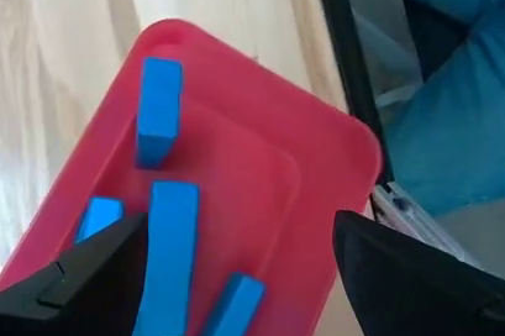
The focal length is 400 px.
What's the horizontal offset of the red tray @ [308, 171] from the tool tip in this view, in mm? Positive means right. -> +54
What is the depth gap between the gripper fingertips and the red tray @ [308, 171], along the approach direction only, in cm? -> 12.5
